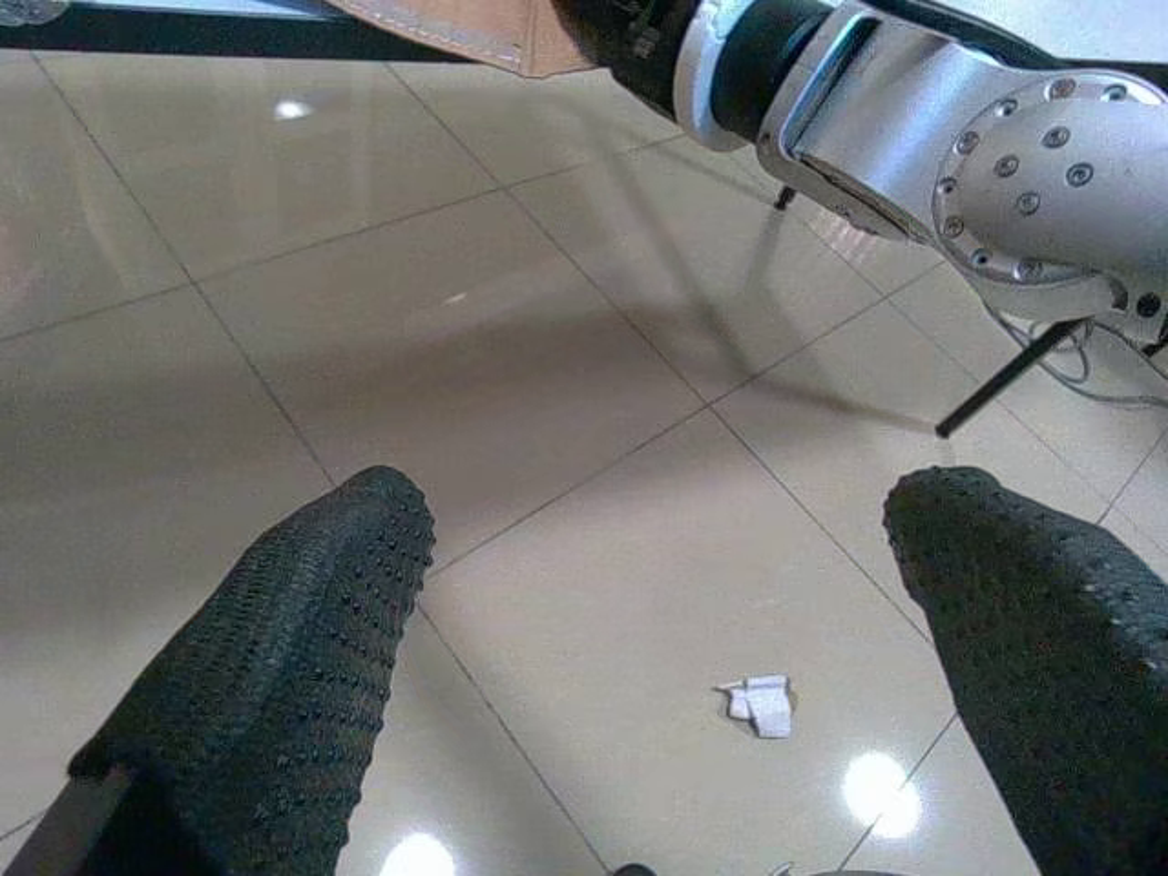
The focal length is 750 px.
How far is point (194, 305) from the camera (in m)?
0.903
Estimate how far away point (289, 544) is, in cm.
7.5
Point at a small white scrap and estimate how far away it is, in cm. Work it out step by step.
Position in the image: (760, 701)
Edge pixels: (729, 707), (789, 707)
Apparent size = 789 - 729 = 60 px
True size ≈ 6.8 cm
Distance = focal length × true size / apparent size = 750 × 6.8 / 60 = 85.0 cm
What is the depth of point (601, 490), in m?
0.918
